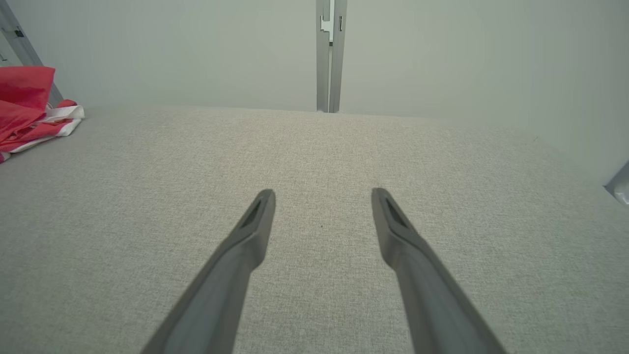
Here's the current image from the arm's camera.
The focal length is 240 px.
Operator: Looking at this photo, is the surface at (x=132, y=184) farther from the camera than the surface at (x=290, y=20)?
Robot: No.
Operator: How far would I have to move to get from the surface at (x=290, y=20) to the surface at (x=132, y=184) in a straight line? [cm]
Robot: About 58.5 centimetres.
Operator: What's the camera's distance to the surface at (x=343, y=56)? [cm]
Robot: About 70.1 centimetres.
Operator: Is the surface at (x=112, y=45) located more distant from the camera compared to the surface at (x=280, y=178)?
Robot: Yes.
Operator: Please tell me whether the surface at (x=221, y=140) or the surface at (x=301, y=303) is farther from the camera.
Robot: The surface at (x=221, y=140).
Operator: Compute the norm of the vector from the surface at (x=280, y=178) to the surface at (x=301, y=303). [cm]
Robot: About 15.5 centimetres.
